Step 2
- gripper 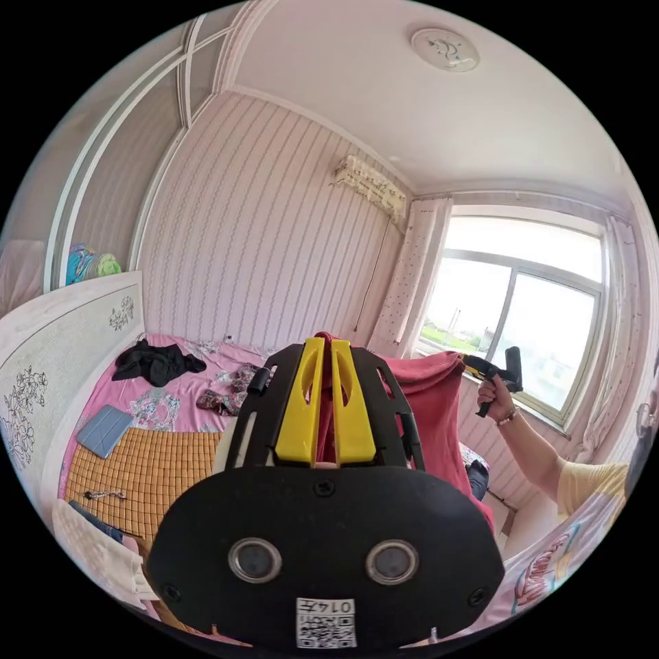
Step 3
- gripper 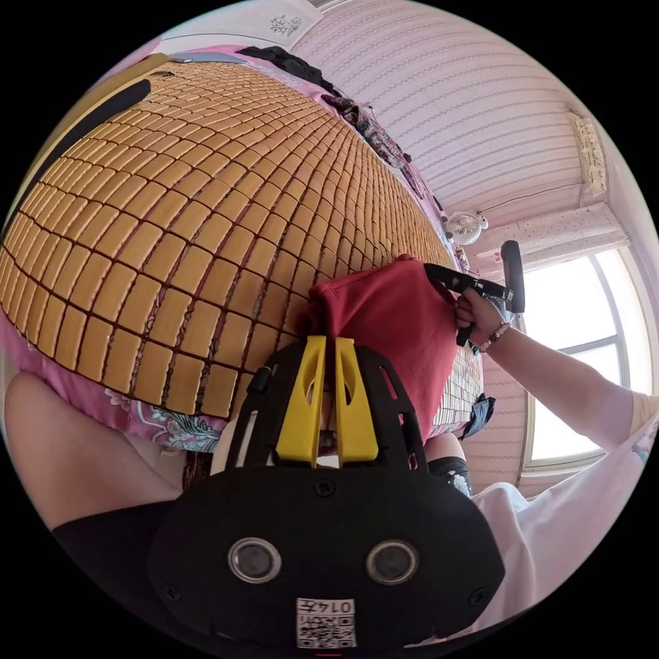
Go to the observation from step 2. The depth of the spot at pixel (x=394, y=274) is 2.50 m.
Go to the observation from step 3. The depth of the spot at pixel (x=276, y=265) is 0.18 m.
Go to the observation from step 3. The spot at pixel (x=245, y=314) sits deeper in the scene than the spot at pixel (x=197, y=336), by 0.03 m.
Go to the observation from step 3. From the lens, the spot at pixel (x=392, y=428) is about 0.07 m away.
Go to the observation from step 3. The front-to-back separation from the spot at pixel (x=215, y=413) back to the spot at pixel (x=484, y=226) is 0.84 m.
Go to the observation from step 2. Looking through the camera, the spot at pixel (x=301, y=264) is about 1.98 m away.
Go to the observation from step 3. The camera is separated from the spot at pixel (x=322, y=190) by 0.25 m.
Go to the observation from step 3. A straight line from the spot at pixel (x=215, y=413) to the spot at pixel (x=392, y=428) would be 0.13 m long.
